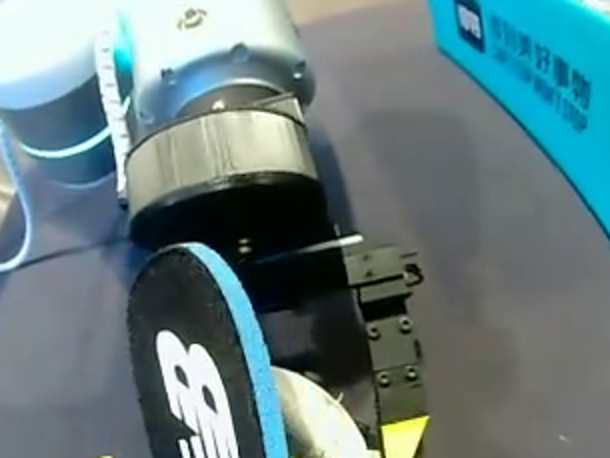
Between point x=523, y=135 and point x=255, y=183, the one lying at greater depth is point x=523, y=135.
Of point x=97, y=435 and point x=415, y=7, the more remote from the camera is point x=415, y=7.
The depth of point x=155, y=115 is 201 millimeters.
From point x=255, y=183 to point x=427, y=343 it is 163 millimeters.
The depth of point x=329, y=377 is 231 millimeters.
